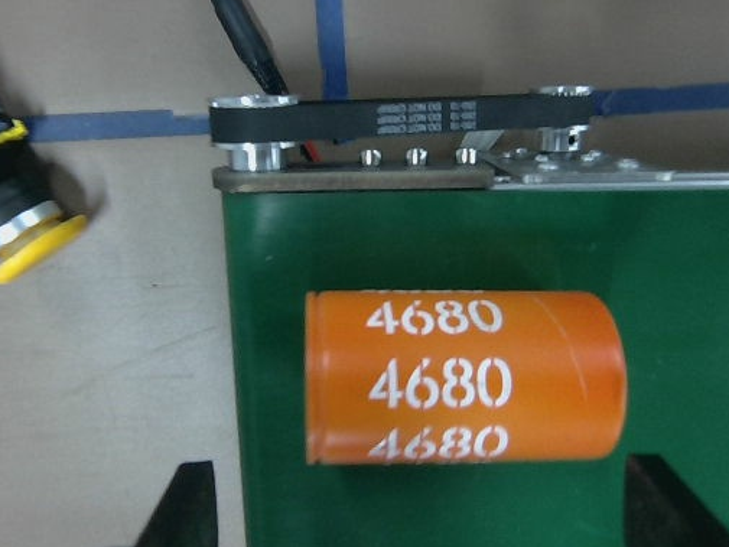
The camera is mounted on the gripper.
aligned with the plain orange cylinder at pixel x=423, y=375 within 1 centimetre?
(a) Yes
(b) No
b
